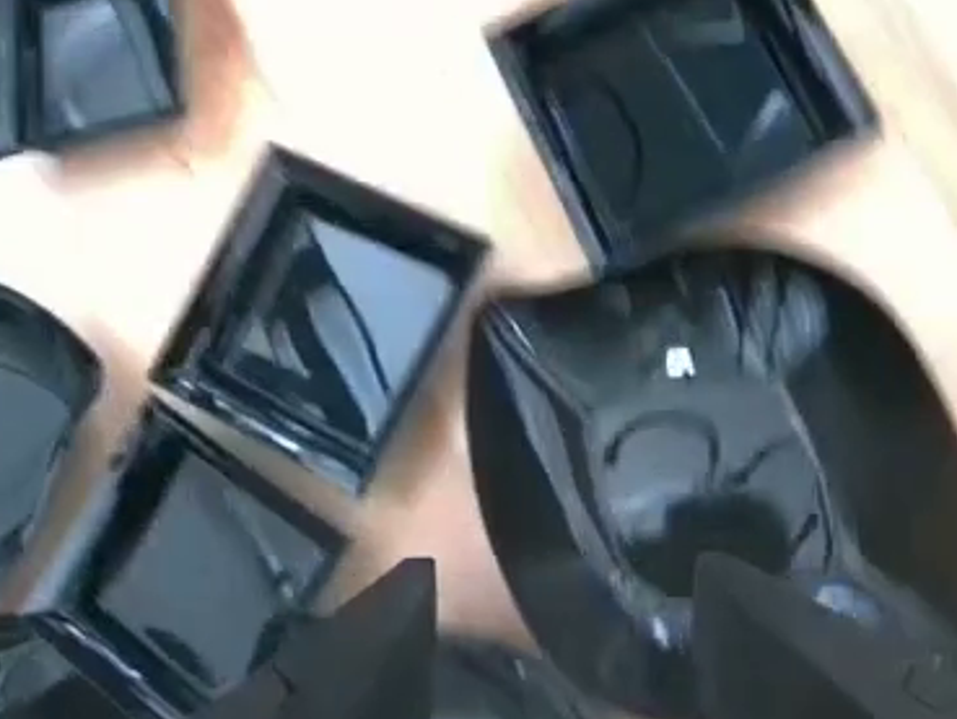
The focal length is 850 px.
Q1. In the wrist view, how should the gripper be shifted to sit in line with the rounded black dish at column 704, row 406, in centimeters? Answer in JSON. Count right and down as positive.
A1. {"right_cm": 2.9, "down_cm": -0.7}

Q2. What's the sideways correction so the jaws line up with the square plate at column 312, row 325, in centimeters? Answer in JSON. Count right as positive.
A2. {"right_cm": -5.3}

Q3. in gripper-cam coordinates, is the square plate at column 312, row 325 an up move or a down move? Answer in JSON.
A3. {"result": "up"}

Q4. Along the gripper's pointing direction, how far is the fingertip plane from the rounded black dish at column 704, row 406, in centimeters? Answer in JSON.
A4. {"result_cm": 5.6}

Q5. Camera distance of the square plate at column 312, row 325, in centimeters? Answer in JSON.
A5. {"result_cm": 19.5}

